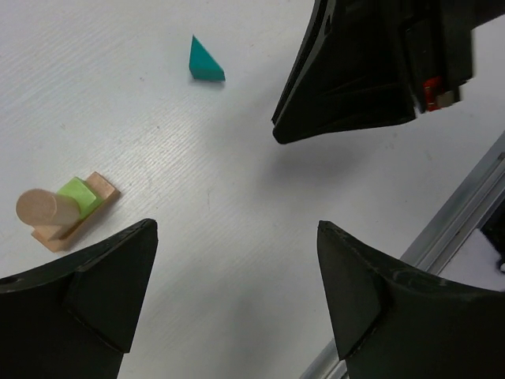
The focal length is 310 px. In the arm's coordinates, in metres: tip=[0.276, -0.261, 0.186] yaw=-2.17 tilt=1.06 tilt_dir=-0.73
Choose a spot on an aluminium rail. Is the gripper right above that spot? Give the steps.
Aluminium rail: at (450, 229)
Going straight down, the gripper lands at: (204, 234)
Offset right in the image ≈ 0.301 m
Offset up in the image ≈ 0.007 m
Image right, in the arm's axes = (cos(yaw), sin(yaw)) = (cos(-2.17), sin(-2.17)) = (-0.564, -0.826)
Image up, in the arm's axes = (-sin(yaw), cos(yaw)) = (0.826, -0.564)
Move = offset right * image right + offset up * image up = 0.301 * (-0.564, -0.826) + 0.007 * (0.826, -0.564) = (-0.164, -0.253) m
Target = tip + move = (0.276, -0.261) + (-0.164, -0.253) = (0.112, -0.514) m
Distance to move = sqrt((-0.164)^2 + (-0.253)^2) = 0.302 m
Lined up (within 0.02 m)? 0.302 >= 0.02, so no
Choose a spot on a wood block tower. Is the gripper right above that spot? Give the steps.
Wood block tower: at (67, 208)
Going straight down, the gripper lands at: (204, 234)
Offset right in the image ≈ -0.106 m
Offset up in the image ≈ 0.016 m
Image right, in the arm's axes = (cos(yaw), sin(yaw)) = (cos(-2.17), sin(-2.17)) = (-0.564, -0.826)
Image up, in the arm's axes = (-sin(yaw), cos(yaw)) = (0.826, -0.564)
Move = offset right * image right + offset up * image up = -0.106 * (-0.564, -0.826) + 0.016 * (0.826, -0.564) = (0.073, 0.079) m
Target = tip + move = (0.276, -0.261) + (0.073, 0.079) = (0.349, -0.182) m
Distance to move = sqrt(0.073^2 + 0.079^2) = 0.108 m
Lined up (within 0.02 m)? 0.108 >= 0.02, so no
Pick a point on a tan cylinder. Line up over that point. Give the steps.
Tan cylinder: at (43, 207)
Going straight down, the gripper lands at: (204, 234)
Offset right in the image ≈ -0.112 m
Offset up in the image ≈ 0.015 m
Image right, in the arm's axes = (cos(yaw), sin(yaw)) = (cos(-2.17), sin(-2.17)) = (-0.564, -0.826)
Image up, in the arm's axes = (-sin(yaw), cos(yaw)) = (0.826, -0.564)
Move = offset right * image right + offset up * image up = -0.112 * (-0.564, -0.826) + 0.015 * (0.826, -0.564) = (0.076, 0.084) m
Target = tip + move = (0.276, -0.261) + (0.076, 0.084) = (0.352, -0.177) m
Distance to move = sqrt(0.076^2 + 0.084^2) = 0.113 m
Lined up before the move (within 0.02 m)? 0.113 >= 0.02, so no
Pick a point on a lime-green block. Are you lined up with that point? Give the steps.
Lime-green block: at (77, 192)
Going straight down, the gripper lands at: (204, 234)
Offset right in the image ≈ -0.107 m
Offset up in the image ≈ 0.032 m
Image right, in the arm's axes = (cos(yaw), sin(yaw)) = (cos(-2.17), sin(-2.17)) = (-0.564, -0.826)
Image up, in the arm's axes = (-sin(yaw), cos(yaw)) = (0.826, -0.564)
Move = offset right * image right + offset up * image up = -0.107 * (-0.564, -0.826) + 0.032 * (0.826, -0.564) = (0.087, 0.070) m
Target = tip + move = (0.276, -0.261) + (0.087, 0.070) = (0.363, -0.191) m
Distance to move = sqrt(0.087^2 + 0.070^2) = 0.112 m
Lined up (within 0.02 m)? 0.112 >= 0.02, so no
